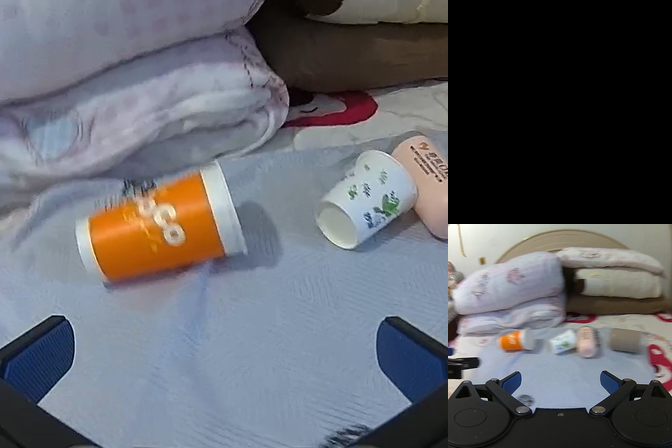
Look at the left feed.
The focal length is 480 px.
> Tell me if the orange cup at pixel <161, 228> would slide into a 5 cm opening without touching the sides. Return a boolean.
False
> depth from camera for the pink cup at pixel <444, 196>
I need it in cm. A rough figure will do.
40
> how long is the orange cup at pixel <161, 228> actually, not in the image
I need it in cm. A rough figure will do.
14
